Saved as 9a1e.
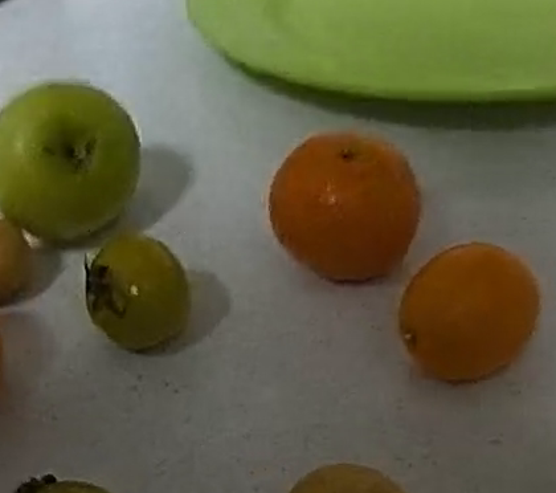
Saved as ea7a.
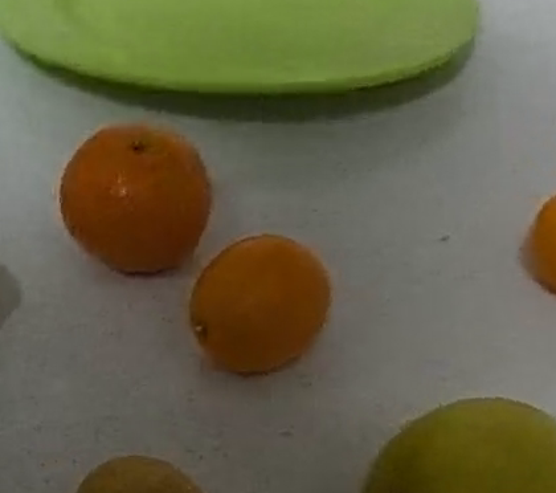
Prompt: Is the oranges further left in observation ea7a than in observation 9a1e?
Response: yes

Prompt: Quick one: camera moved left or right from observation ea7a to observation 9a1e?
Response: left

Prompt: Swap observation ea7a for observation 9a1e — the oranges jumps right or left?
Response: right

